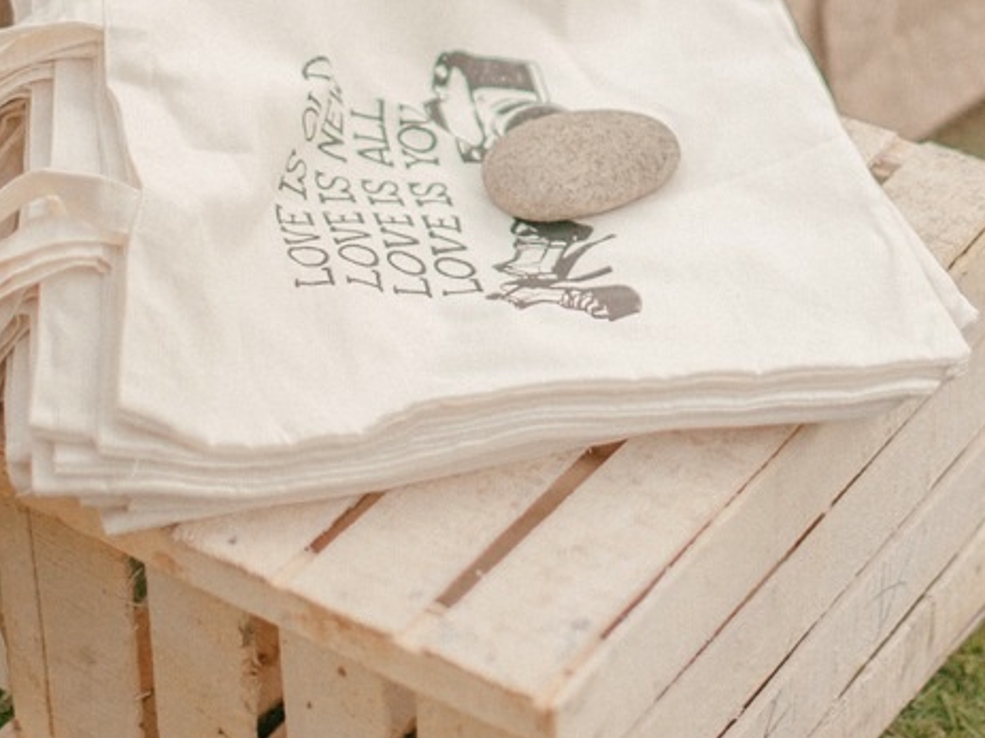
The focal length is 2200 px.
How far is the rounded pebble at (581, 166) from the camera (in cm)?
134.6
